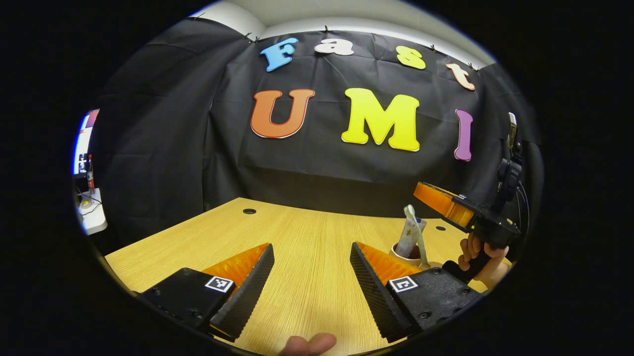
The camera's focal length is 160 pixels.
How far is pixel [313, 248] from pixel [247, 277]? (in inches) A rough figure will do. 11 in or so.
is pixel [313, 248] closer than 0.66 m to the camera Yes.
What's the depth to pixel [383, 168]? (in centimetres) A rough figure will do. Roughly 61 cm from the viewpoint.
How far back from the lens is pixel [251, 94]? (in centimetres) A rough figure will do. It's roughly 62 cm from the lens.
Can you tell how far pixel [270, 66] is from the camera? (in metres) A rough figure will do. Maybe 0.61 m.
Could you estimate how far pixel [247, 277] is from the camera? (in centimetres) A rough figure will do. The depth is 8 cm.
